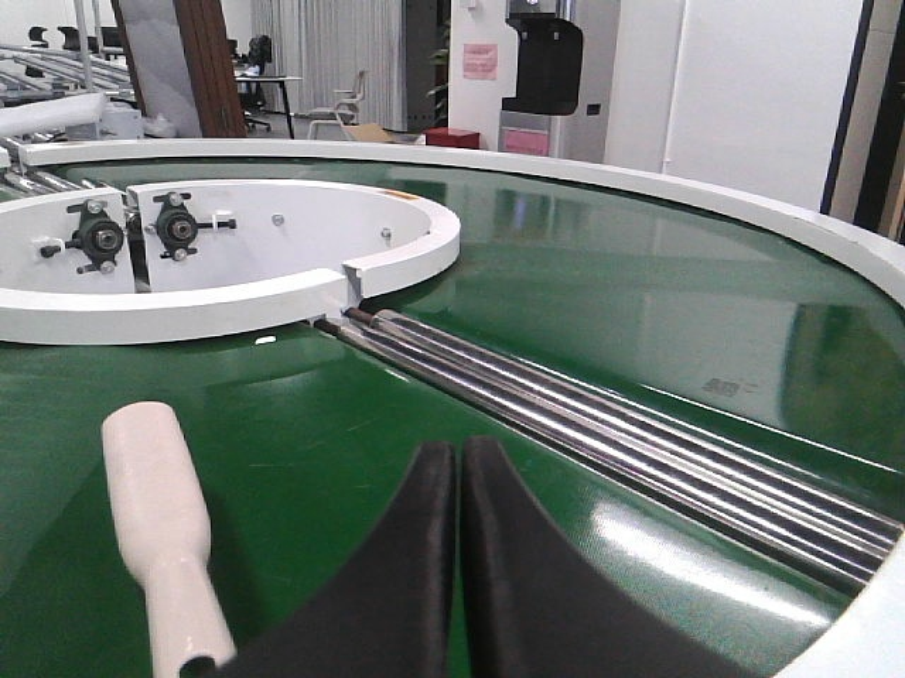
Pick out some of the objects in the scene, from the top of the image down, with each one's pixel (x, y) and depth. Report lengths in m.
black valve: [177, 229]; 1.081 m
black valve: [101, 238]; 0.992 m
white curved barrier: [262, 253]; 1.154 m
metal rail: [839, 541]; 0.374 m

